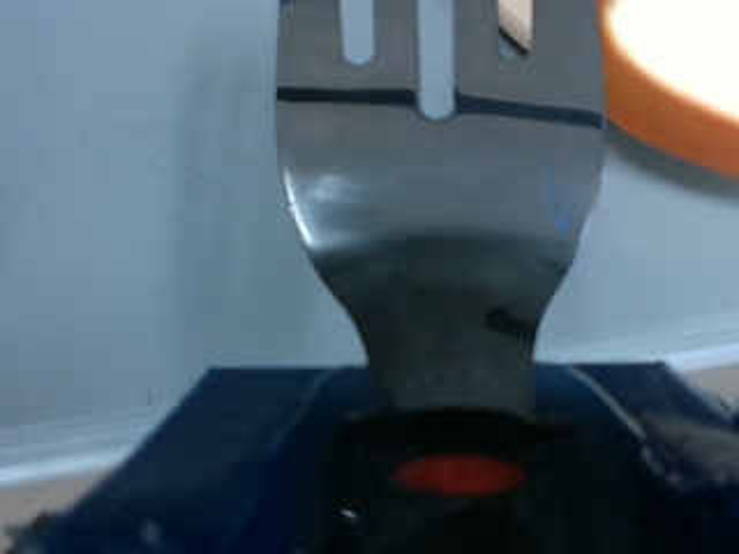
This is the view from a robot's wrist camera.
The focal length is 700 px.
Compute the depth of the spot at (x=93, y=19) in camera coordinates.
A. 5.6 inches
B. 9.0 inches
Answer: B
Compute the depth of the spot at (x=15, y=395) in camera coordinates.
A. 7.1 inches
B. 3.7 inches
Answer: A
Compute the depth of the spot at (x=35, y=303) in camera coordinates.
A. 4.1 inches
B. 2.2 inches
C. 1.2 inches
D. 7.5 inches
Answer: D
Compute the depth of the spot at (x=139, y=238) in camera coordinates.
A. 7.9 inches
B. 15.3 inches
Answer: A
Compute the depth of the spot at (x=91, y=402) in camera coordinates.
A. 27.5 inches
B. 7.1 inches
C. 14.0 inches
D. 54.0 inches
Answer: B
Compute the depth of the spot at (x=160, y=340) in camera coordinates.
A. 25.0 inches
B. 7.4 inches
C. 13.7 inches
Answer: B
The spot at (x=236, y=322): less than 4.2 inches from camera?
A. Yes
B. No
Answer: B
